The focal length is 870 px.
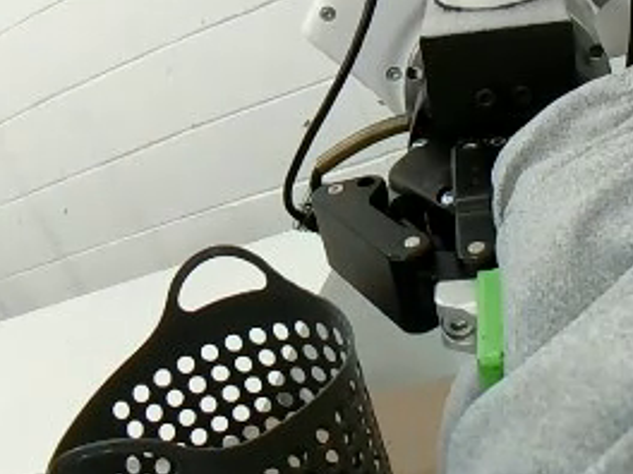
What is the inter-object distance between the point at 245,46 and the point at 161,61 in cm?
20.0

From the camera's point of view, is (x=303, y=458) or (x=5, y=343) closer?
(x=303, y=458)

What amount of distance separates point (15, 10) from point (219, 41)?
0.519 m

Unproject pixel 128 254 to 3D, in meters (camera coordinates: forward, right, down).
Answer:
(2.098, -0.463, 0.041)

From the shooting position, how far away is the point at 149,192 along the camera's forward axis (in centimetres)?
200.8

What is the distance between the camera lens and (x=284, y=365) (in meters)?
0.713

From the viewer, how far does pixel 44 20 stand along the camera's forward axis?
1910 millimetres

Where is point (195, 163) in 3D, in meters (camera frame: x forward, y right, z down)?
(1.949, -0.275, -0.166)

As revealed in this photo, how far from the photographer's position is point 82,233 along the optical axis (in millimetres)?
2113

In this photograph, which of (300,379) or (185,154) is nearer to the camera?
(300,379)

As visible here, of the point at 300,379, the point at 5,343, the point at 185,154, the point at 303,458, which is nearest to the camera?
the point at 303,458

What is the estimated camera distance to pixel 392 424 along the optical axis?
0.815 metres

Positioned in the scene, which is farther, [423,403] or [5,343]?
[5,343]

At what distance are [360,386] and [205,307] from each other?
0.194 m

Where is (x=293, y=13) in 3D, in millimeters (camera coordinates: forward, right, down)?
(1775, -53, -468)

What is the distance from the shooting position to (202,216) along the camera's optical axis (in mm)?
1992

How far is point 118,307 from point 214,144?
0.551 metres

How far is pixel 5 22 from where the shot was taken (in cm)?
193.2

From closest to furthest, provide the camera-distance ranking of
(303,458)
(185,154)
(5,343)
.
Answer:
(303,458) < (5,343) < (185,154)

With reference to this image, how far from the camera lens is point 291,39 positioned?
70.62 inches

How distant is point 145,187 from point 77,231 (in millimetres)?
240

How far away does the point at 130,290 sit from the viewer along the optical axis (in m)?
1.541

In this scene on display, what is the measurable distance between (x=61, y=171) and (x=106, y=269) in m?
0.271
